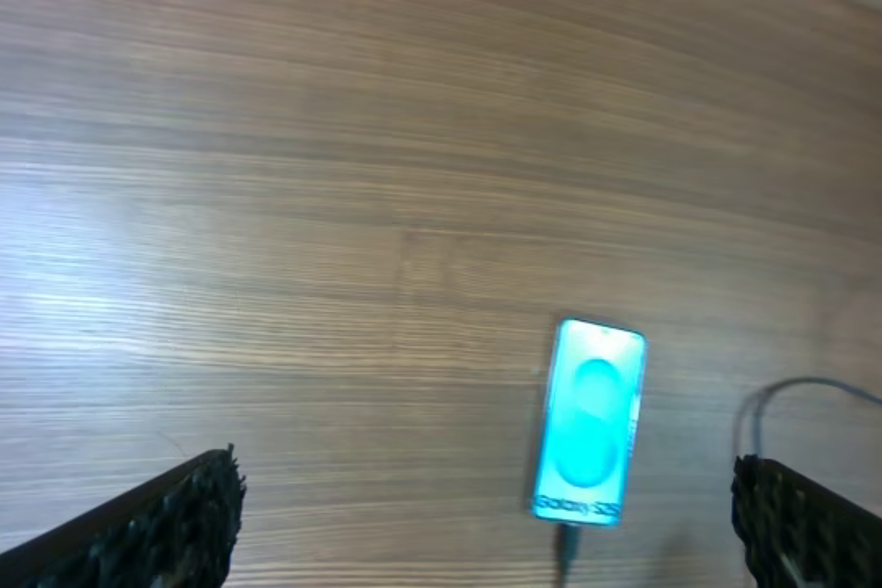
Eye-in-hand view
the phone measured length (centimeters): 14.3
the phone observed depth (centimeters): 39.9
